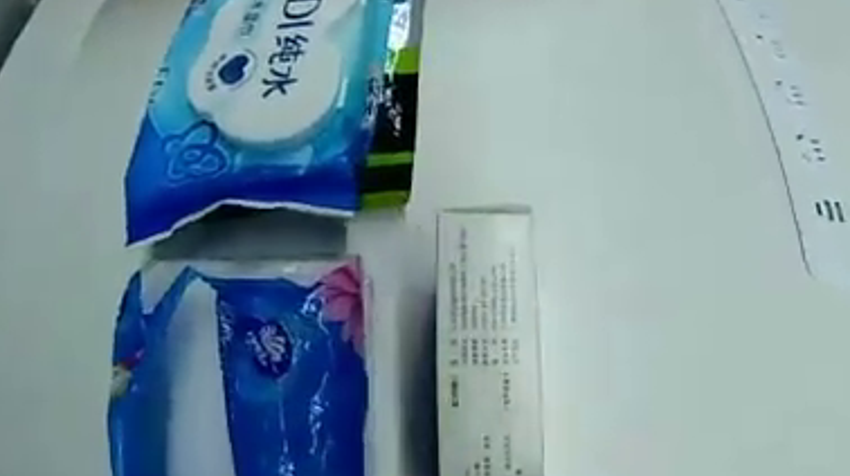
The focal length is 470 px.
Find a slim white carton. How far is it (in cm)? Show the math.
Pixel: (491, 409)
Opposite edges: (438, 420), (544, 418)
Size in the image = √((544 - 438)² + (420 - 418)²) = 106 px
Actual size ≈ 2.7 cm
Depth = focal length · actual size / size in the image = 470 · 2.7 / 106 = 12.0 cm
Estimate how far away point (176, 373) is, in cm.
11.4
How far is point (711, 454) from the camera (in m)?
0.18
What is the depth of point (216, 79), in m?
0.16
